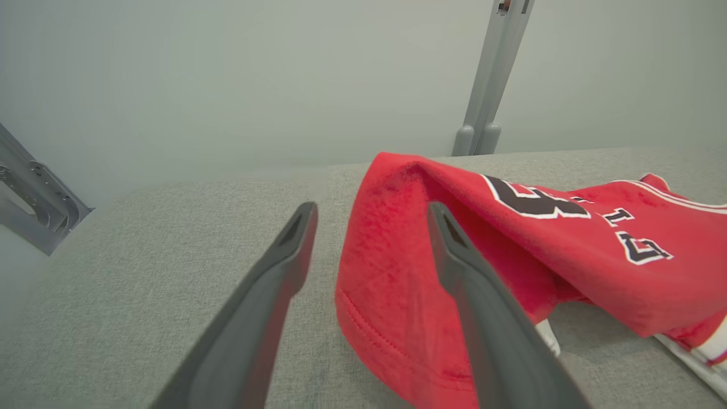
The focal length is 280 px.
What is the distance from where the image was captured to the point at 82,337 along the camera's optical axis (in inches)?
7.98

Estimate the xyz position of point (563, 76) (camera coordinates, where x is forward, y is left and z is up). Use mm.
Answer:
(579, -428, 256)

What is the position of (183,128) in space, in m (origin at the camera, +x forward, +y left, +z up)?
(0.572, 0.374, 0.142)

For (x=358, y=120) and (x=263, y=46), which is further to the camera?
(x=358, y=120)

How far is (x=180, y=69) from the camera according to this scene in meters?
0.494

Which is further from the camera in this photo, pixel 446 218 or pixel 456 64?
pixel 456 64

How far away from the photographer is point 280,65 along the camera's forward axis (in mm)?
509

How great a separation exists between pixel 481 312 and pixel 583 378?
180mm

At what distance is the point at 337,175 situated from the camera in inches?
13.41

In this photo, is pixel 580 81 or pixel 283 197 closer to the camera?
pixel 283 197

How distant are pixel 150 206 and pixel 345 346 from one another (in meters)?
0.275

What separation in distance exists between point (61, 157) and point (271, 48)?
543 millimetres

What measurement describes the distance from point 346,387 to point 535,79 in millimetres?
665

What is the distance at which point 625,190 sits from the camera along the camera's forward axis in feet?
0.821

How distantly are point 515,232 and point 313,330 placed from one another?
0.150m

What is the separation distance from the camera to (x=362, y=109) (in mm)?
586

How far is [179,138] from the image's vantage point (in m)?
0.587

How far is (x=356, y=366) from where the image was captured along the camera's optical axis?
183 mm

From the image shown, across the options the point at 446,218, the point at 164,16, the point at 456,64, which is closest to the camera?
the point at 446,218

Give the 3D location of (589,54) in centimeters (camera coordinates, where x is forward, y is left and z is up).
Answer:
(55.0, -46.5, 29.2)

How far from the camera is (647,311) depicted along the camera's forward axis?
0.143 metres

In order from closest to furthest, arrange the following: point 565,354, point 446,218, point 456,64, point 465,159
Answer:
point 446,218
point 565,354
point 465,159
point 456,64

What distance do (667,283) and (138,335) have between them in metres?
0.346
